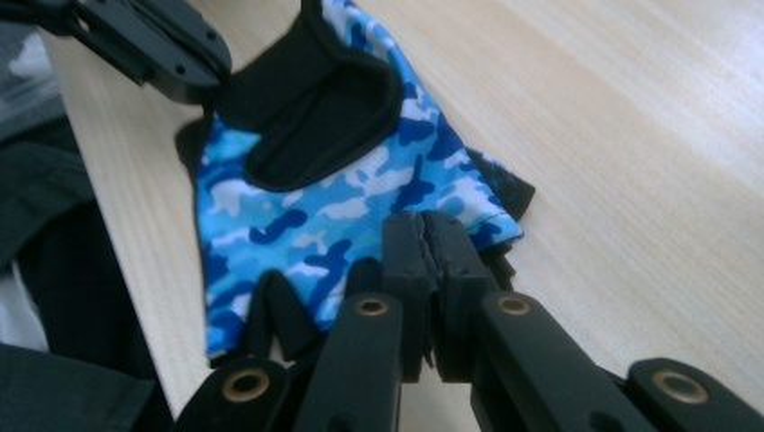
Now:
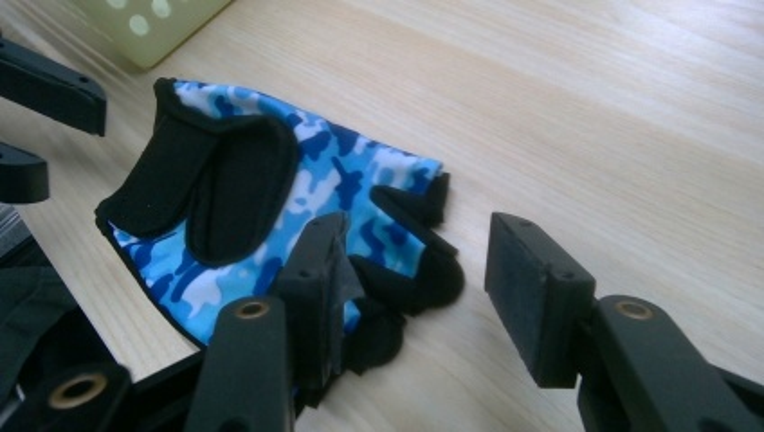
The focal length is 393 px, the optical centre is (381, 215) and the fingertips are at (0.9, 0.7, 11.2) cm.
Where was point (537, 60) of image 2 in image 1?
[653, 94]
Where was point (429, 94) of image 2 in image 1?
[526, 97]
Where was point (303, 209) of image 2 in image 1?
[358, 185]
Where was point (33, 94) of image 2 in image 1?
out of view
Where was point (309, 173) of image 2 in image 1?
[387, 154]
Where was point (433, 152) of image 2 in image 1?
[515, 161]
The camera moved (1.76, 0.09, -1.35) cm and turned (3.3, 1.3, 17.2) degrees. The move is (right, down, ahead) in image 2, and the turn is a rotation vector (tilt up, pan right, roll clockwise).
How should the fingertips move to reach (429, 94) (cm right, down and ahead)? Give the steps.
Same point in image 1: (526, 97)
Lens distortion: small
Corrected for the turn = (526, 97) rotated by (-3.3, -1.3, -17.2) degrees = (477, 87)
Disparity in x = 477 − 429 = 48 px
Pixels from centre = 477 − 381 = 96 px
Depth = (focal length × move right − pixels from centre × move ahead) ÷ disparity = (393 × 1.76 − 96 × (-1.35)) ÷ 48 = (691.68 − (-129.6)) ÷ 48 = 821.28 ÷ 48 = 17.1 cm
Right of the camera = (x − centre x) × depth ÷ focal length = (429 − 381) × 17.1 ÷ 393 = 2.1 cm
Down from the camera = (y − centre y) × depth ÷ focal length = (94 − 215) × 17.1 ÷ 393 = -5.3 cm
Offset = (right, down, depth) − fingertips = (2.1, -5.3, 17.1) − (0.9, 0.7, 11.2) = (1.2, -6.0, 5.9) cm
Between the fingers? no
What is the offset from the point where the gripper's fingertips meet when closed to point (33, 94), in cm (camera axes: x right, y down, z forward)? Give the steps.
Same point in image 1: out of view, so can't triangulate
Depth by eye ≈ 15.7 cm
Right of the camera = (x − centre x) × depth ÷ focal length = (33 − 381) × 15.7 ÷ 393 = -13.9 cm
Down from the camera = (y − centre y) × depth ÷ focal length = (94 − 215) × 15.7 ÷ 393 = -4.8 cm
Offset = (right, down, depth) − fingertips = (-13.9, -4.8, 15.7) − (0.9, 0.7, 11.2) = (-14.8, -5.5, 4.5) cm
Between the fingers? no
